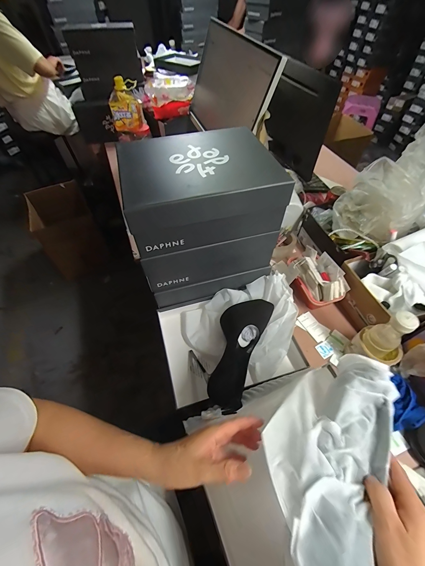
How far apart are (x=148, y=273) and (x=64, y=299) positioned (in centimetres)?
122.9

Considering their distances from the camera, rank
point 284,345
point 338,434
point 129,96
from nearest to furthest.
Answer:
point 338,434
point 284,345
point 129,96

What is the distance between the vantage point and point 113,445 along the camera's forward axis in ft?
1.043

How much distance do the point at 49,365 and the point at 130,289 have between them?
573 millimetres

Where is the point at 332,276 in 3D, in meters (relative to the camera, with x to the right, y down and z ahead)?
(0.313, -0.016, 0.644)

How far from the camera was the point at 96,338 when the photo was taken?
136.0 centimetres

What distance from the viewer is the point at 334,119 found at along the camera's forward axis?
6.208 ft

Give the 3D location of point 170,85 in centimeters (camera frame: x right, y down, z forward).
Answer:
(-20.1, -95.3, 119.4)

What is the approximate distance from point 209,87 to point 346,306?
1114 millimetres

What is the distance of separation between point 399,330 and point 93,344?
4.425 feet

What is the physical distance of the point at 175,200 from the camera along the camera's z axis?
40.4 cm

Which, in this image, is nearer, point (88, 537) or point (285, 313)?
point (88, 537)

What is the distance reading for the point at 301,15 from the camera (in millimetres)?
1284

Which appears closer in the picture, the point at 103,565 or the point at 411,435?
the point at 103,565

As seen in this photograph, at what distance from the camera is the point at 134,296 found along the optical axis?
1.522 metres

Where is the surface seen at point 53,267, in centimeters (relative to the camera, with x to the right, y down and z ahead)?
(-102.8, -10.2, 159.9)

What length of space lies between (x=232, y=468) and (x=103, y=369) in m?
1.162

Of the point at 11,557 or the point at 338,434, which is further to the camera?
the point at 338,434

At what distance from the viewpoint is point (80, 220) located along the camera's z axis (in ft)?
4.793

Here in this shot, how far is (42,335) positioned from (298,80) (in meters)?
1.577

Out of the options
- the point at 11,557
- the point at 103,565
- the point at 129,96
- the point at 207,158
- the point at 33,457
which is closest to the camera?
the point at 11,557

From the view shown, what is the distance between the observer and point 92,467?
11.96 inches

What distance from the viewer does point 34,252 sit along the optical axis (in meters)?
1.623
